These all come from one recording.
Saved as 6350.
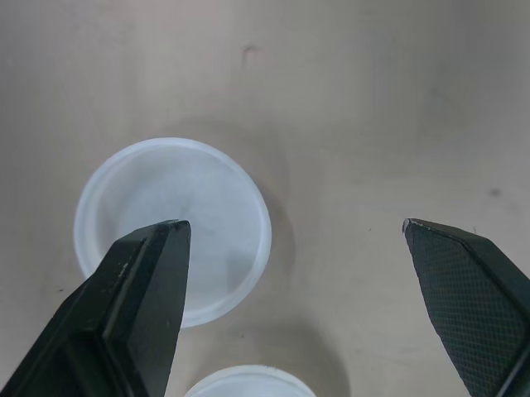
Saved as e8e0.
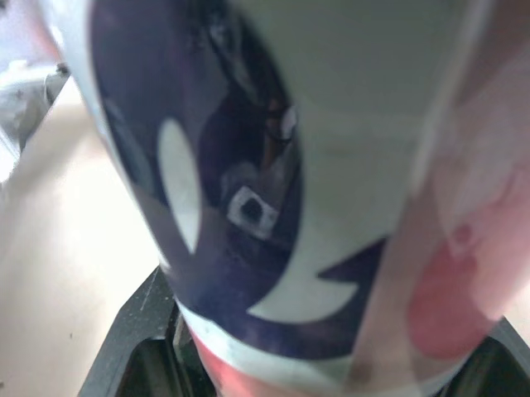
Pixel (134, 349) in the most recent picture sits 6 centimeters from the camera.
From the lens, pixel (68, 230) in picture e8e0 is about 19 centimeters away.
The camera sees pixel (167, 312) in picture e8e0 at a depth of 6 centimeters.
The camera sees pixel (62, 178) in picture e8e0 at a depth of 22 centimeters.
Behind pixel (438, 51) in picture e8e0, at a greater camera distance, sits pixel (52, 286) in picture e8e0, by 13 centimeters.
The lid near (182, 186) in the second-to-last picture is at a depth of 12 centimeters.
